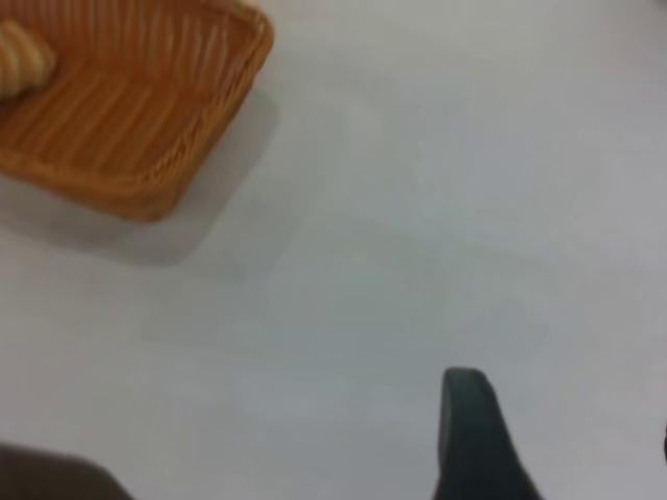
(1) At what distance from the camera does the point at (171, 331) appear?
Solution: It's about 44.8 cm away.
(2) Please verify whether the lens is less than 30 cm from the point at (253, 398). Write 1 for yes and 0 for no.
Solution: 0
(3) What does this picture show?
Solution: A brown basket with a pale, ridged, bread-like item in it sits on a white surface, with dark gripper parts visible along the bottom edge.
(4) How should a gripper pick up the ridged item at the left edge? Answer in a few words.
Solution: Gently, from above, gripping its sides.
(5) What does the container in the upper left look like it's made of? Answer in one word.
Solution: Wicker
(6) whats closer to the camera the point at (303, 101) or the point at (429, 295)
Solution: It looks like the point at (429, 295) is nearer.
